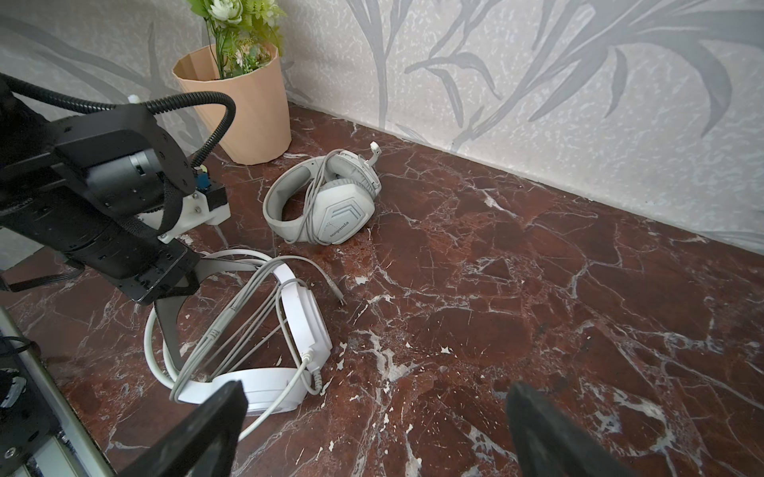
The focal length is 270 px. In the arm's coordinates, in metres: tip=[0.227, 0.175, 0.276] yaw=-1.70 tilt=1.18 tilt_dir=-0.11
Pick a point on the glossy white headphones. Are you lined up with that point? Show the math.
Glossy white headphones: pixel (289, 314)
Going straight down, the gripper lands at: (382, 457)
Error right in the picture ≈ -0.093 m
Error up in the picture ≈ 0.109 m
Picture right, in the arm's axes = (cos(yaw), sin(yaw)) = (cos(-1.70), sin(-1.70)) = (-0.129, -0.992)
Picture up, in the arm's axes = (-sin(yaw), cos(yaw)) = (0.992, -0.129)
Move = error right × picture right + error up × picture up = -0.093 × (-0.129, -0.992) + 0.109 × (0.992, -0.129) = (0.120, 0.078) m
Target = tip + move = (0.227, 0.175) + (0.120, 0.078) = (0.347, 0.253) m
Length of the move = √(0.120² + 0.078²) = 0.143 m
Lined up (within 0.02 m)? 0.143 ≥ 0.02, so no
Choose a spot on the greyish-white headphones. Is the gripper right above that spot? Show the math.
Greyish-white headphones: pixel (330, 207)
Going straight down, the gripper lands at: (382, 457)
Error right in the picture ≈ -0.065 m
Error up in the picture ≈ 0.279 m
Picture right, in the arm's axes = (cos(yaw), sin(yaw)) = (cos(-1.70), sin(-1.70)) = (-0.129, -0.992)
Picture up, in the arm's axes = (-sin(yaw), cos(yaw)) = (0.992, -0.129)
Move = error right × picture right + error up × picture up = -0.065 × (-0.129, -0.992) + 0.279 × (0.992, -0.129) = (0.285, 0.028) m
Target = tip + move = (0.227, 0.175) + (0.285, 0.028) = (0.512, 0.203) m
Length of the move = √(0.285² + 0.028²) = 0.286 m
Lined up (within 0.02 m)? 0.286 ≥ 0.02, so no
